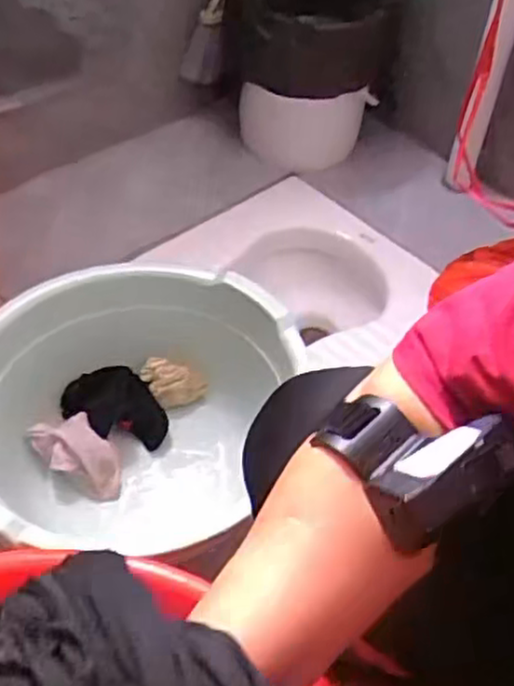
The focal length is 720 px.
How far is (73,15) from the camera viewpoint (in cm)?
112.9

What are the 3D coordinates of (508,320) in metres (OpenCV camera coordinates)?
(0.107, -0.010, 0.300)

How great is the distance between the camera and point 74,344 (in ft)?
2.887

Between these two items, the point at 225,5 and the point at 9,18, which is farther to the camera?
the point at 225,5

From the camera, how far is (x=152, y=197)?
119.0 cm

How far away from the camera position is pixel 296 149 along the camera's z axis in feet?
4.143

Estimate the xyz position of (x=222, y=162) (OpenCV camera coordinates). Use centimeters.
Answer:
(-5.7, -29.9, 122.1)

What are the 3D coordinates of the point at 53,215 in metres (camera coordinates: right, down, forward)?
(-0.308, -0.192, 1.128)

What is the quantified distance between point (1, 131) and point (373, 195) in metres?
0.626

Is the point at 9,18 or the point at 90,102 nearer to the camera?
the point at 9,18

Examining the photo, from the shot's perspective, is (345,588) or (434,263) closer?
(345,588)

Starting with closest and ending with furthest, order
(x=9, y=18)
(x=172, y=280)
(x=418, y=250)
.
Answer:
(x=172, y=280), (x=9, y=18), (x=418, y=250)

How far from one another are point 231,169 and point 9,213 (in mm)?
365

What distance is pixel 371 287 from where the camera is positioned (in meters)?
1.232

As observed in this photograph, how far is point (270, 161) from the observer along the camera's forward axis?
4.144 ft

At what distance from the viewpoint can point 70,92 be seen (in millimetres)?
1245

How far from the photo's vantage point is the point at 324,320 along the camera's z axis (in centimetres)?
126.0

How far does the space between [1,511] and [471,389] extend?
1.584ft

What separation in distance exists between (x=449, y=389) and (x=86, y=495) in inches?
24.63

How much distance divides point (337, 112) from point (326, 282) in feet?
0.933

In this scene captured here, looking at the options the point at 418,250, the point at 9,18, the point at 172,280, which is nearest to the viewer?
the point at 172,280

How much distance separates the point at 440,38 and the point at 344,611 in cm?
115.9

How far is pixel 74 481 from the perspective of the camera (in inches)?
33.78
